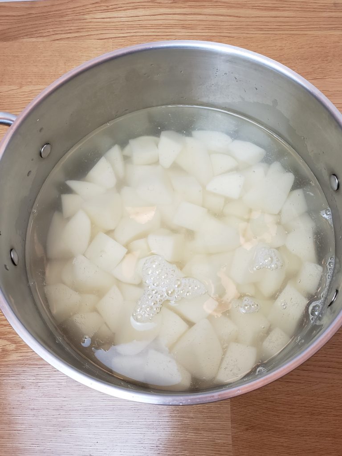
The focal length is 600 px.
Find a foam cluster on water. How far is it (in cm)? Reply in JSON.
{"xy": [163, 287], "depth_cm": 40.5}
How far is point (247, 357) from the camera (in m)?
0.388
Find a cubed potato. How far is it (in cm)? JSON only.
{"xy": [199, 350], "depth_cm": 38.9}
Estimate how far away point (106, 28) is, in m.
0.452
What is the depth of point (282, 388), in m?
0.369
